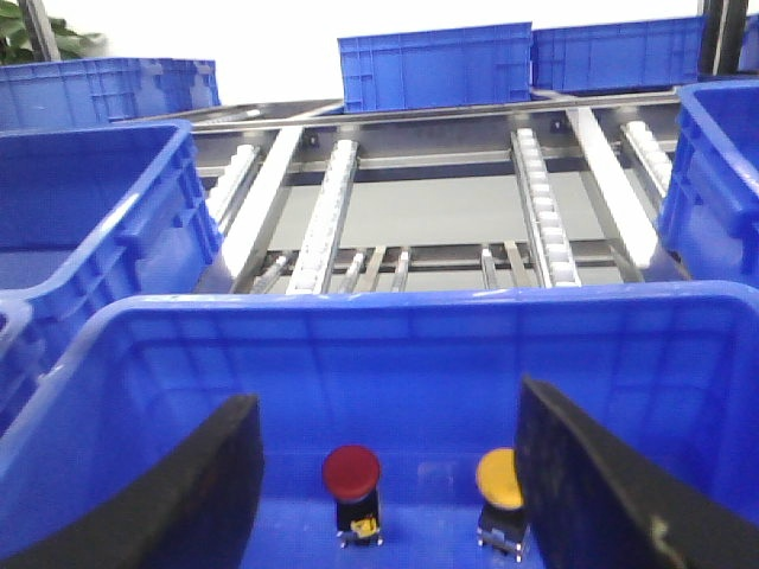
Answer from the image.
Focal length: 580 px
Approaching the glossy red round-capped button at pixel column 351, row 468 to sweep it apart from the orange-yellow round-capped button at pixel column 496, row 474: come at it from the right or left, in camera terms?
right
Is there more horizontal room between the orange-yellow round-capped button at pixel column 496, row 474 and the left edge of the photo than between it and the right edge?
yes
